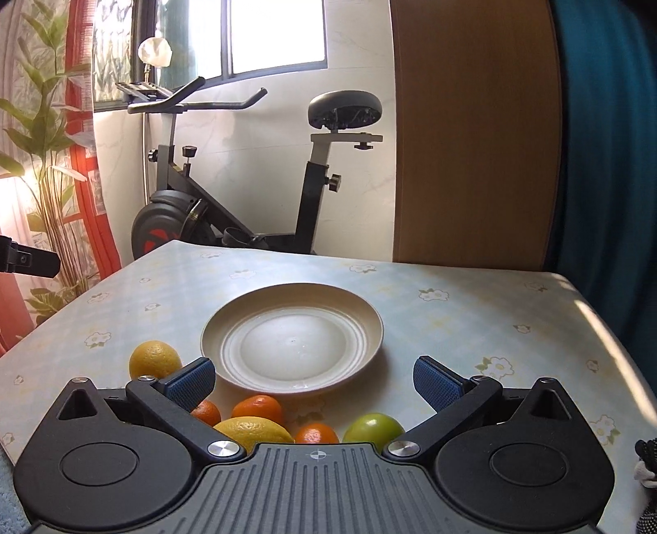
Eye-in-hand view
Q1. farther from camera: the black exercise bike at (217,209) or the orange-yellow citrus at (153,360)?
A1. Farther: the black exercise bike

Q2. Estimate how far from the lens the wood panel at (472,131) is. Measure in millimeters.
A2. Looks like 410 millimeters.

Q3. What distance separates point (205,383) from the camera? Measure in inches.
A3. Depth: 5 inches.

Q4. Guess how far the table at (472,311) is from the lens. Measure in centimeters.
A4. Somewhere near 36 centimeters.

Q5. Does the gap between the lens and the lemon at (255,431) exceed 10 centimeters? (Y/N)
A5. Y

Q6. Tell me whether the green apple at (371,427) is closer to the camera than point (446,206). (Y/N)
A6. Y

